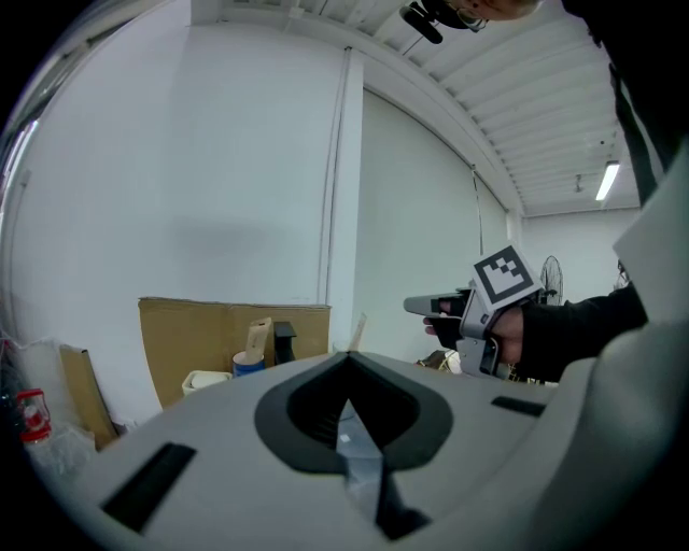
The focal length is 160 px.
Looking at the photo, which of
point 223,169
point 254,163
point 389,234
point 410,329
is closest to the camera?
point 223,169

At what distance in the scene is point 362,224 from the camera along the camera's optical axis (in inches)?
31.85

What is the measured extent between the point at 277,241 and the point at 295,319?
0.249 meters

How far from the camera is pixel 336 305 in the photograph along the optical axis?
54.5cm

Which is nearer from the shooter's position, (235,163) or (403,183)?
(235,163)

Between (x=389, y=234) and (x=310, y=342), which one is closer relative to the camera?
(x=310, y=342)

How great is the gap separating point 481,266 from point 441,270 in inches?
45.65

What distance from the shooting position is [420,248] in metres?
1.025

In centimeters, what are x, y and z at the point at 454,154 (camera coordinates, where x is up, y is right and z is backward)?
(137.4, 124.7, -139.4)

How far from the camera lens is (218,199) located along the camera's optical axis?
1.302ft

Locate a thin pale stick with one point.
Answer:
[357,330]

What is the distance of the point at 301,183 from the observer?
20.35 inches

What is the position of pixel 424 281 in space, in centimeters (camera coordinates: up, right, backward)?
(-4.9, 54.4, -105.2)

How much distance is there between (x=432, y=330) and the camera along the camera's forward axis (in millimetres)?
253

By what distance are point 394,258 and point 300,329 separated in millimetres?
660

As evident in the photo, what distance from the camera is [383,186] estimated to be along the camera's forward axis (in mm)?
878

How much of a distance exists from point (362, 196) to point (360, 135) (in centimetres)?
30.2

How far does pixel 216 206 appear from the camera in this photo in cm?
39.7
